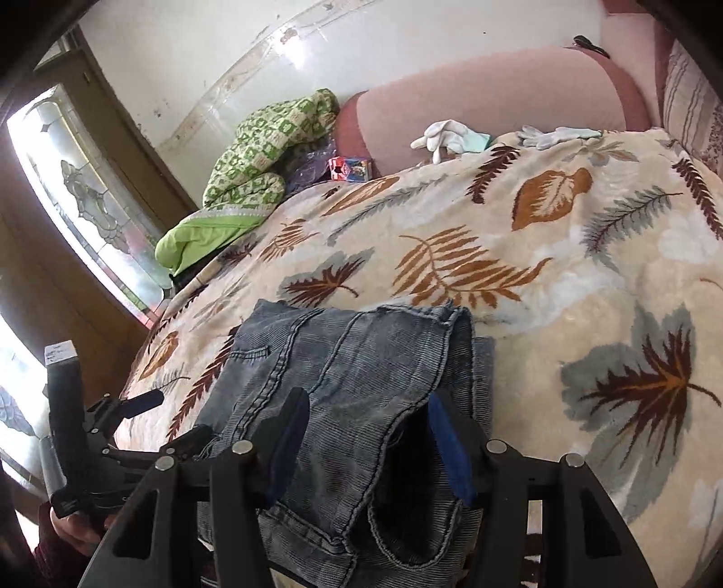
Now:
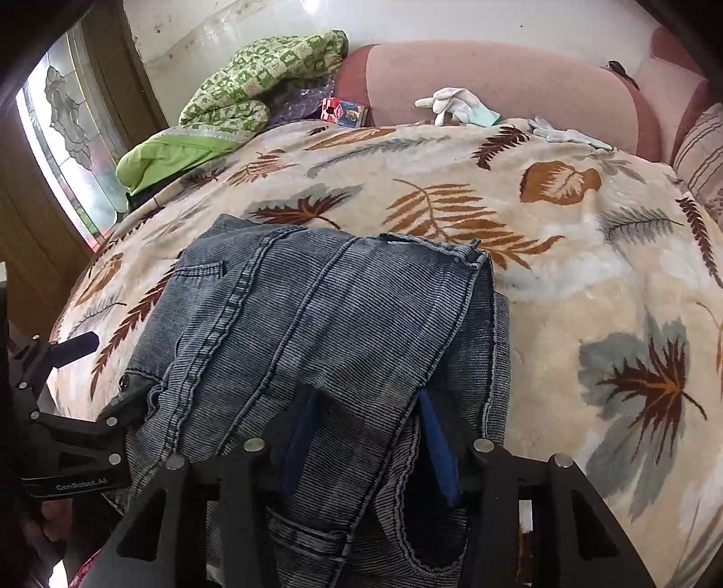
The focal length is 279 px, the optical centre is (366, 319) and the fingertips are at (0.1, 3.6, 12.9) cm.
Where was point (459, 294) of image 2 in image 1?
[439, 348]
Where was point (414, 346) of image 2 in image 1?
[406, 394]
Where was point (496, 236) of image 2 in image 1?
[490, 275]
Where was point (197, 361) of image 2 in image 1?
[245, 417]
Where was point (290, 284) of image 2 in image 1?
[313, 359]
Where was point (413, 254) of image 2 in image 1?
[402, 322]
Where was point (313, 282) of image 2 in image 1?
[330, 354]
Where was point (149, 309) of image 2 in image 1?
[211, 381]
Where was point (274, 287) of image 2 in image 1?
[302, 363]
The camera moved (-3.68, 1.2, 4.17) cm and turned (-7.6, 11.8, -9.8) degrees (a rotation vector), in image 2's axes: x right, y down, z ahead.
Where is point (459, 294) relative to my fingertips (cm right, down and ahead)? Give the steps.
Same point in image 1: (439, 348)
Lens distortion: small
With the camera's turn undone = (439, 348) rotated by (7.6, -11.8, 9.8) degrees = (377, 317)
Shift in x = 377 - 459 = -82 px
Pixels from centre = 377 - 366 = 11 px
Depth = (focal length * move right - pixels from centre * move ahead) / shift = (279 * (-3.68) - 11 * 4.17) / (-82) = (-1026.72 - 45.87) / (-82) = -1072.59 / (-82) = 13.1 cm
Right of the camera ~ 4.6 cm
Down from the camera ~ -1.2 cm
Offset = (right, down, depth) - fingertips = (4.6, -1.2, 13.1) - (0.1, 3.6, 12.9) = (4.5, -4.8, 0.2) cm
Is that point where the fingertips would close? no
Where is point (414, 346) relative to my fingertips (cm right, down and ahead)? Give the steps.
Same point in image 1: (406, 394)
Lens distortion: small
With the camera's turn undone = (406, 394) rotated by (7.6, -11.8, 9.8) degrees = (338, 356)
Shift in x = 338 - 414 = -76 px
Pixels from centre = 338 - 366 = -28 px
Depth = (focal length * move right - pixels from centre * move ahead) / shift = (279 * (-3.68) - (-28) * 4.17) / (-76) = (-1026.72 - (-116.76)) / (-76) = -909.96 / (-76) = 12.0 cm
Right of the camera = (x - centre x) * depth / focal length = (414 - 366) * 12.0 / 279 = 2.1 cm
Down from the camera = (y - centre y) * depth / focal length = (346 - 319) * 12.0 / 279 = 1.2 cm
Offset = (right, down, depth) - fingertips = (2.1, 1.2, 12.0) - (0.1, 3.6, 12.9) = (2.0, -2.4, -0.9) cm
Is that point where the fingertips would close? no
